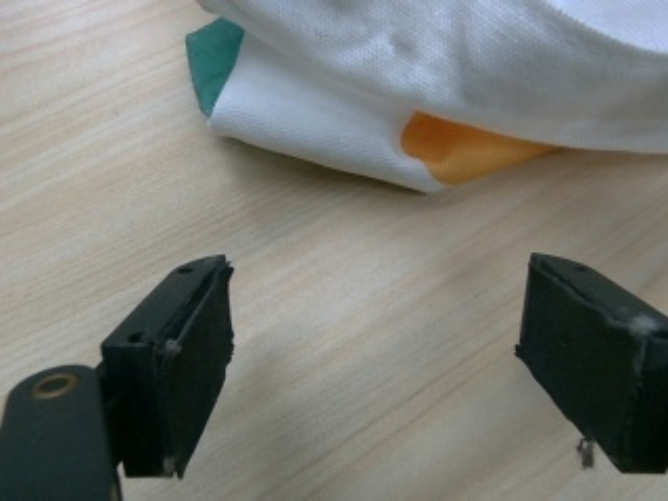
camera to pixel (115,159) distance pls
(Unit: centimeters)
approx. 15.0 centimeters
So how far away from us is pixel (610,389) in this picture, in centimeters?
approx. 6.9 centimeters
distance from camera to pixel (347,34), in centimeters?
approx. 10.2 centimeters
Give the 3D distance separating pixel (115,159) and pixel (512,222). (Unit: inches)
approx. 5.1 inches
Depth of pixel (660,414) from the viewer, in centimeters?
approx. 6.4 centimeters
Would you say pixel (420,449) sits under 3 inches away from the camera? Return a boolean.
false
